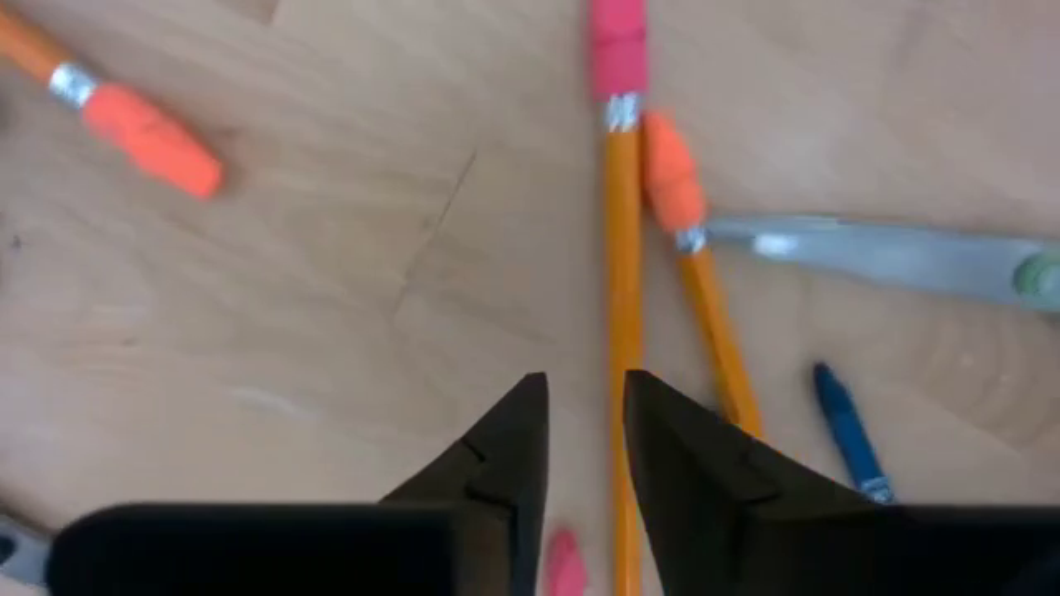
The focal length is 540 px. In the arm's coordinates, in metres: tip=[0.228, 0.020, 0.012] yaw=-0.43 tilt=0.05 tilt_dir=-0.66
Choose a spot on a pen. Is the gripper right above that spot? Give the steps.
Pen: pixel (833, 396)
Going straight down, the gripper lands at: (569, 336)
Offset right in the image ≈ 0.071 m
Offset up in the image ≈ -0.018 m
Image right, in the arm's axes = (cos(yaw), sin(yaw)) = (cos(-0.43), sin(-0.43)) = (0.909, -0.417)
Image up, in the arm's axes = (-sin(yaw), cos(yaw)) = (0.417, 0.909)
Move = offset right × image right + offset up × image up = 0.071 × (0.909, -0.417) + (-0.018) × (0.417, 0.909) = (0.057, -0.046) m
New position = tip + move = (0.228, 0.020) + (0.057, -0.046) = (0.285, -0.026) m
Length of the move = √(0.057² + (-0.046)²) = 0.073 m
Lined up (within 0.02 m)? 0.073 ≥ 0.02, so no
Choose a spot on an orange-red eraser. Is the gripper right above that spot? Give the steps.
Orange-red eraser: pixel (126, 121)
Going straight down, the gripper lands at: (569, 336)
Offset right in the image ≈ -0.091 m
Offset up in the image ≈ 0.051 m
Image right, in the arm's axes = (cos(yaw), sin(yaw)) = (cos(-0.43), sin(-0.43)) = (0.909, -0.417)
Image up, in the arm's axes = (-sin(yaw), cos(yaw)) = (0.417, 0.909)
Move = offset right × image right + offset up × image up = -0.091 × (0.909, -0.417) + 0.051 × (0.417, 0.909) = (-0.061, 0.084) m
New position = tip + move = (0.228, 0.020) + (-0.061, 0.084) = (0.167, 0.104) m
Length of the move = √((-0.061)² + 0.084²) = 0.104 m
Lined up (within 0.02 m)? 0.104 ≥ 0.02, so no
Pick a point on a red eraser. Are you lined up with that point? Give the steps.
Red eraser: pixel (620, 38)
Going straight down, the gripper lands at: (569, 336)
Offset right in the image ≈ 0.008 m
Offset up in the image ≈ 0.066 m
Image right, in the arm's axes = (cos(yaw), sin(yaw)) = (cos(-0.43), sin(-0.43)) = (0.909, -0.417)
Image up, in the arm's axes = (-sin(yaw), cos(yaw)) = (0.417, 0.909)
Move = offset right × image right + offset up × image up = 0.008 × (0.909, -0.417) + 0.066 × (0.417, 0.909) = (0.035, 0.057) m
New position = tip + move = (0.228, 0.020) + (0.035, 0.057) = (0.263, 0.077) m
Length of the move = √(0.035² + 0.057²) = 0.067 m
Lined up (within 0.02 m)? 0.067 ≥ 0.02, so no
